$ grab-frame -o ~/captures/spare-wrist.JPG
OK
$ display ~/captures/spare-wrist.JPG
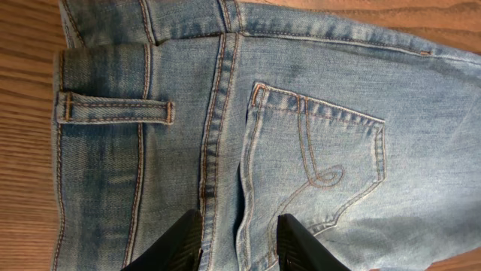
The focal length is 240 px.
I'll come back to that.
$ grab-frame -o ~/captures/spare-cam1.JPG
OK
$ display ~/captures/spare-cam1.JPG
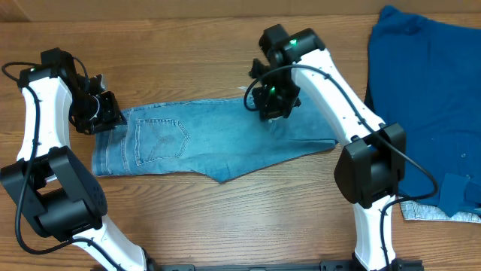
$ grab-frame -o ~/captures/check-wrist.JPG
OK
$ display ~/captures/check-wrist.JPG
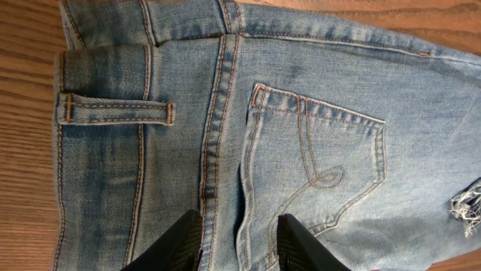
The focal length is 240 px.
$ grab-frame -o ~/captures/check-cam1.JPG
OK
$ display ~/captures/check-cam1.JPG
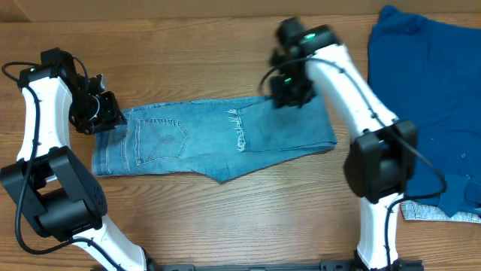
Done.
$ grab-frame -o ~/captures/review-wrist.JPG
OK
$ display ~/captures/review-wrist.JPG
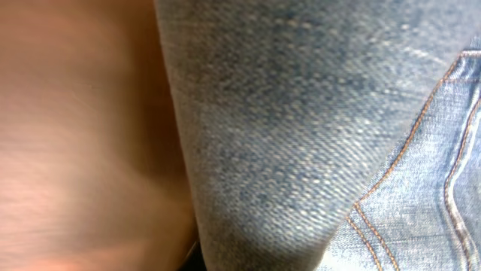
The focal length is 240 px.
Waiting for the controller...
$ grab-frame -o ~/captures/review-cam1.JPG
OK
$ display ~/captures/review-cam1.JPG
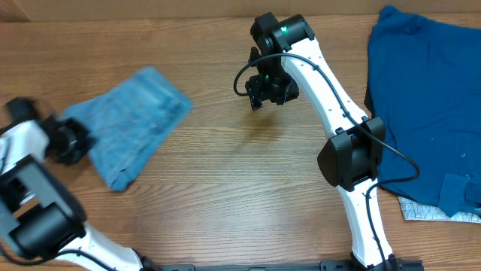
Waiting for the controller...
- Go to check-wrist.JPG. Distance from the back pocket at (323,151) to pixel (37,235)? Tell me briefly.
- Straight-line distance, pixel (37,235) to the back pocket at (323,151): 22.1 cm.
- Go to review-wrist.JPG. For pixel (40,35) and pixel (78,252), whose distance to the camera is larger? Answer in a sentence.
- In terms of distance to the camera, between pixel (40,35) and pixel (78,252) the larger belongs to pixel (78,252).
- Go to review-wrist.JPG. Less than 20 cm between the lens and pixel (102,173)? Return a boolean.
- true
